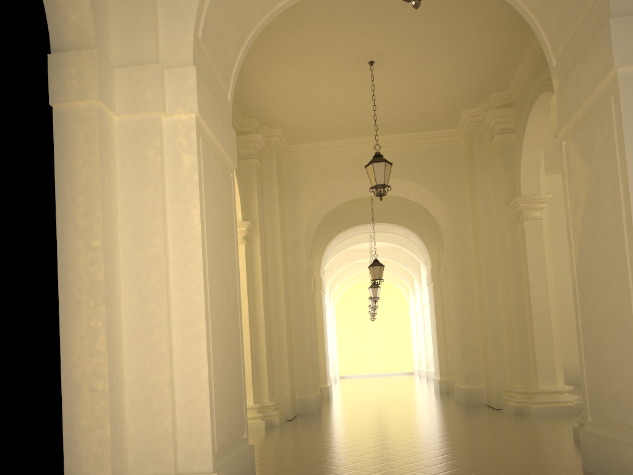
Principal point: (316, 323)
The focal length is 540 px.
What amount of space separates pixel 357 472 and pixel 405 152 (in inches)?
365

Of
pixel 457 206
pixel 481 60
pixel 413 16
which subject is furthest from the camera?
pixel 457 206

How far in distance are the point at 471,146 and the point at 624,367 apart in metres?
8.82

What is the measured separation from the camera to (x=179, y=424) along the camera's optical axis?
4.67m

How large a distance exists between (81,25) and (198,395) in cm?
325

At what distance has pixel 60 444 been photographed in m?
4.31

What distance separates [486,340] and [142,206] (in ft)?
30.6

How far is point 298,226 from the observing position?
1335 cm

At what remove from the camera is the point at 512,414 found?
423 inches

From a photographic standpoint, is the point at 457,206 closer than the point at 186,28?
No

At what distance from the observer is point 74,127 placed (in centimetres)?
450

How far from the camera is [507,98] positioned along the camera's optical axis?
444 inches

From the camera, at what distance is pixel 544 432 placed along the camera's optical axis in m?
8.28

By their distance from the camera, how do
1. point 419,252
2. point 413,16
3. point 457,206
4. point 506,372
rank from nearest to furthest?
point 413,16 → point 506,372 → point 457,206 → point 419,252

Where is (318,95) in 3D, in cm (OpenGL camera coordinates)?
(4, 458, -1087)

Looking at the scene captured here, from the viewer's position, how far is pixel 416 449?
294 inches

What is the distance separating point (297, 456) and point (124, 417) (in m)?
3.37

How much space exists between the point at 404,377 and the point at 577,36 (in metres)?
25.6

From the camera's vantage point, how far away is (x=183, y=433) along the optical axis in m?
4.67

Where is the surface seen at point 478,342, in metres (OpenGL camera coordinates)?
(3.83, -0.43, -12.78)

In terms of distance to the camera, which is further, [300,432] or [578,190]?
[300,432]

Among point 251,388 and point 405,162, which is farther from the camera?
point 405,162

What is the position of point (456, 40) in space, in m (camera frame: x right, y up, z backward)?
(2.39, 4.84, -9.24)
